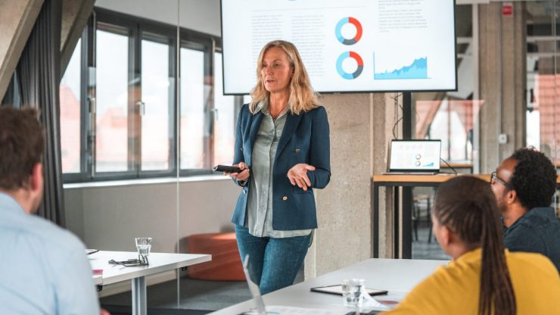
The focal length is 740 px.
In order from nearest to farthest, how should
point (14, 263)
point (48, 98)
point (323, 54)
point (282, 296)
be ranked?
point (14, 263), point (282, 296), point (323, 54), point (48, 98)

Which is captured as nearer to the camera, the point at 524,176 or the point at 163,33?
the point at 524,176

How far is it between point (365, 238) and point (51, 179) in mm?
2489

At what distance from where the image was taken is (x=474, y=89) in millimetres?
5961

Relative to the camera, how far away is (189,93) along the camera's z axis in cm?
581

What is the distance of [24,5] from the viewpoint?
5590 mm

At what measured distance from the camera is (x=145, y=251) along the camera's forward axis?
326 centimetres

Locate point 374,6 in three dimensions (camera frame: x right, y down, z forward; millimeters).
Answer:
(592, -941, 4613)

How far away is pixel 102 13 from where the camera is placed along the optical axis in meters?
5.96

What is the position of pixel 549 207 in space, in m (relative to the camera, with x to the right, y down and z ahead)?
(0.77, 0.14, 2.13)

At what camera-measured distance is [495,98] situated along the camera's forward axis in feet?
19.3

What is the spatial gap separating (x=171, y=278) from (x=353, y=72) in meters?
2.29

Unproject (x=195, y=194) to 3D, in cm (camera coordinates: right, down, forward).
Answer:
(-67, 30, 584)

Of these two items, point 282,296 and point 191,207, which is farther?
point 191,207

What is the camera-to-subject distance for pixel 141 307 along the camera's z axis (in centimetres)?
331

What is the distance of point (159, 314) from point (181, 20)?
7.46ft

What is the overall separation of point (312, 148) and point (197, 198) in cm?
291

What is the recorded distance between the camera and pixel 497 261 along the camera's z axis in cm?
150

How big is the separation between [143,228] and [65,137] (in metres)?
0.98

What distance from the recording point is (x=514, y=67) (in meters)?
5.88

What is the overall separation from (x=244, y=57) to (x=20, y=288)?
361cm

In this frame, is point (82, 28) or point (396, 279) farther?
point (82, 28)

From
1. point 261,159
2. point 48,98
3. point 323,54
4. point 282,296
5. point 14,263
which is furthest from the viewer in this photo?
point 48,98
